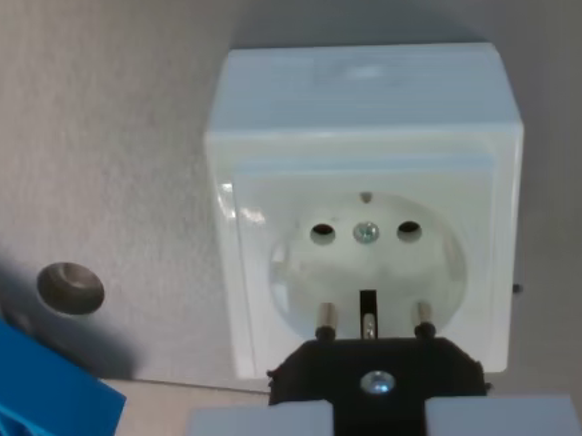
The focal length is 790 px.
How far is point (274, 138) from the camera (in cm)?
15.1
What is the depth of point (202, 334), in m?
0.234
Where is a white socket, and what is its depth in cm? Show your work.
Position in the image: (334, 142)
Edge pixels: (216, 215), (516, 205)
Size in pixels = sqrt((516 - 216)^2 + (215 - 205)^2) = 300 px
Actual size: about 5.9 cm
Distance from the camera = focal length * actual size / size in pixels = 790 * 5.9 / 300 = 15.5 cm
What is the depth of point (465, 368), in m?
0.117
